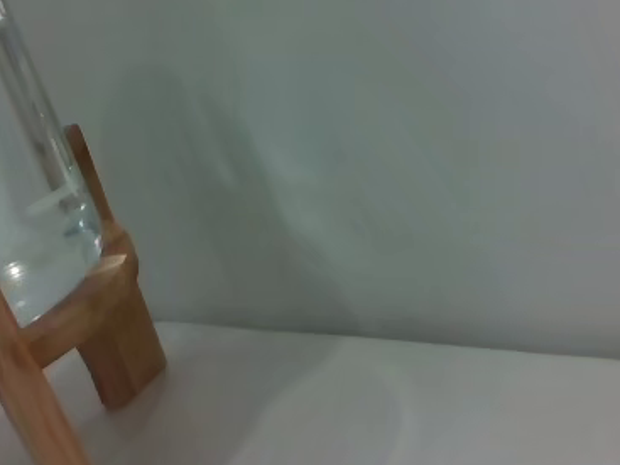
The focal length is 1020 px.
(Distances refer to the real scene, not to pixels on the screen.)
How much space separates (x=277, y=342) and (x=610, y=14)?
0.251m

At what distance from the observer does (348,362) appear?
0.507 meters

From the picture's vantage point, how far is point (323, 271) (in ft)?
1.712

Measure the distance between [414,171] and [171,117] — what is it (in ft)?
0.456

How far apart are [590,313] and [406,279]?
88mm

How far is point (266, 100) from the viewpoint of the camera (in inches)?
19.13

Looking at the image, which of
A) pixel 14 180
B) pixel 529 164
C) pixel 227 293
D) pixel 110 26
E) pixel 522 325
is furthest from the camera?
pixel 227 293

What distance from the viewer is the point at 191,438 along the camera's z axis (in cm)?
48.6

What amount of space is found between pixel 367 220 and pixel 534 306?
0.282ft

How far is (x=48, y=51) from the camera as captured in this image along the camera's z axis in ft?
1.808

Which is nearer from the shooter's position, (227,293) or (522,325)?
(522,325)

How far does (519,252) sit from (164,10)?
203 mm

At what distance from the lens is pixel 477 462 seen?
16.10 inches

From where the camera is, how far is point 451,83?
42.8 cm

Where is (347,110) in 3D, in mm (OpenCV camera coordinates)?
(17, -55, 464)

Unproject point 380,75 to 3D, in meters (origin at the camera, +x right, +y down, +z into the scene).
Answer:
(0.031, -0.068, 0.444)

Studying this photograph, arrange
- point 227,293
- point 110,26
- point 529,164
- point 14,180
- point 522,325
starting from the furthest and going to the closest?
1. point 227,293
2. point 110,26
3. point 522,325
4. point 529,164
5. point 14,180

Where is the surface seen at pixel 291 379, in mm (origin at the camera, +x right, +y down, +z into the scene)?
(-9, 73, 508)

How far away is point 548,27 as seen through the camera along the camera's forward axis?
39.4cm

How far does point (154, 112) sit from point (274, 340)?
138 millimetres

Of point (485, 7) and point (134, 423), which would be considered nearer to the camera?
point (485, 7)

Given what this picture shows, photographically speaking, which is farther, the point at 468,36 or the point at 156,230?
the point at 156,230

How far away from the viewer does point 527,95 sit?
1.352 ft
